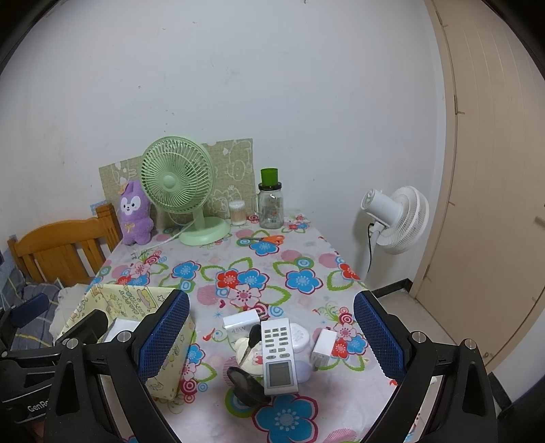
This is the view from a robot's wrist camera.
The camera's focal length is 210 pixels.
depth order the spot at 150,75 vs the spot at 429,301 - farther: the spot at 429,301
distance camera to the spot at 141,215: 59.6 cm
dist the spot at 150,75 to the spot at 141,215: 49.1 cm
the spot at 351,132 distance from viewpoint: 71.4 cm
the spot at 394,247 depth value: 68.2 cm
the spot at 241,92 depth (from camera): 57.9 cm
range to the spot at 140,89: 48.2 cm
